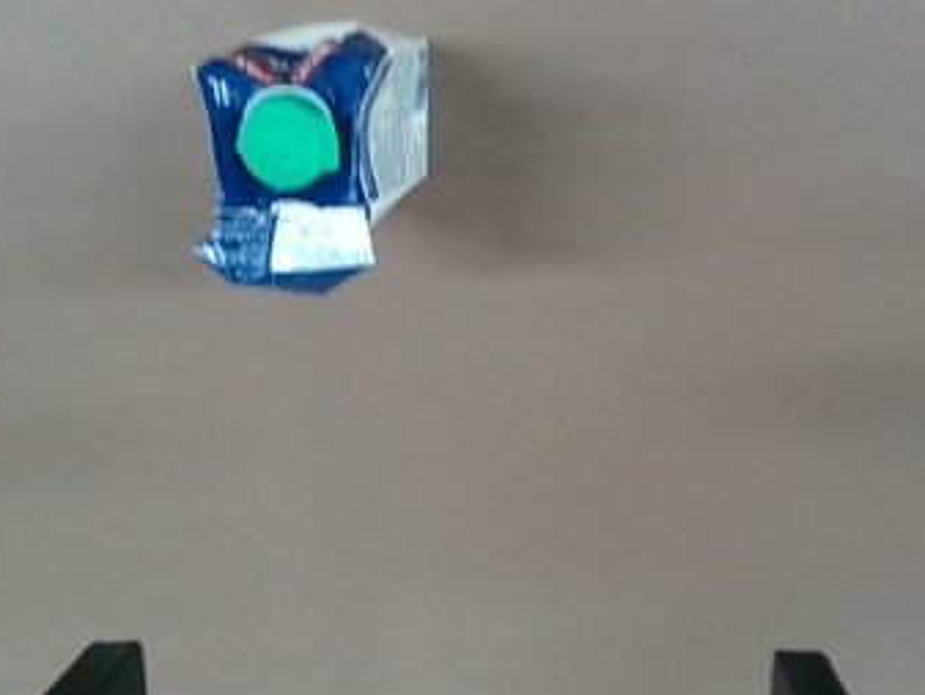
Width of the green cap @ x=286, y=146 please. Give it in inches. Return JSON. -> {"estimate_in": 1.3}
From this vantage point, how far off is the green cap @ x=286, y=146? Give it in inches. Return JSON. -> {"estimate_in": 14.0}
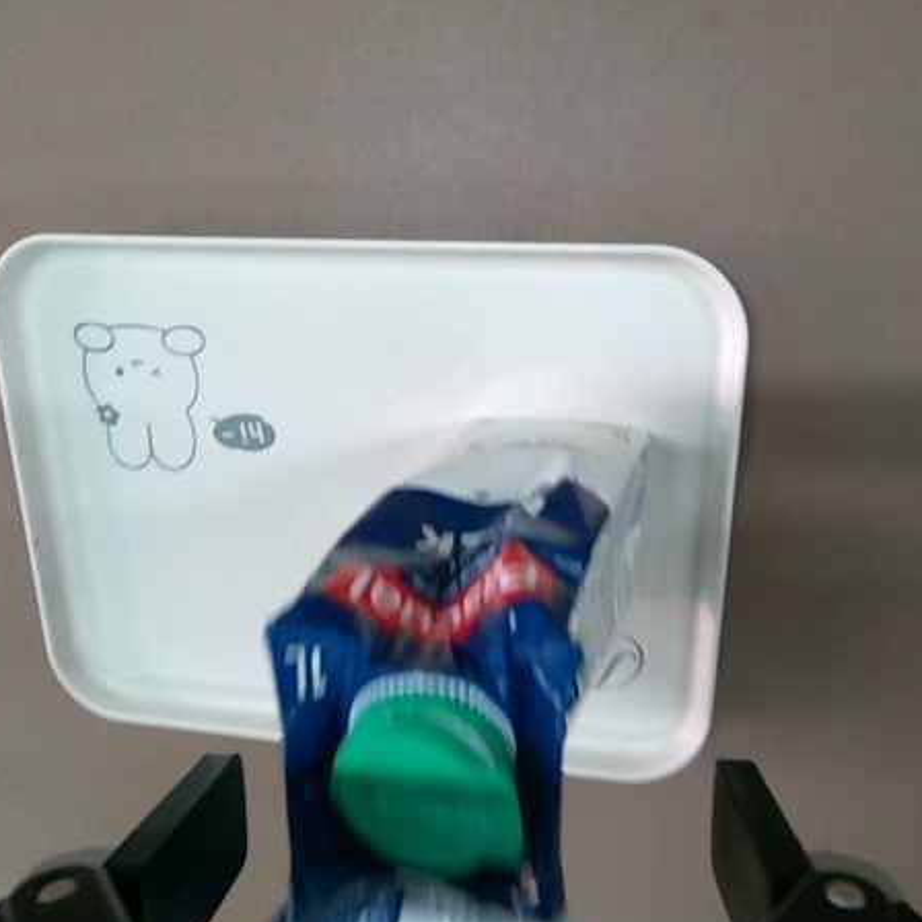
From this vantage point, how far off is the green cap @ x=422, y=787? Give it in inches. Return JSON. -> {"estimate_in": 5.2}
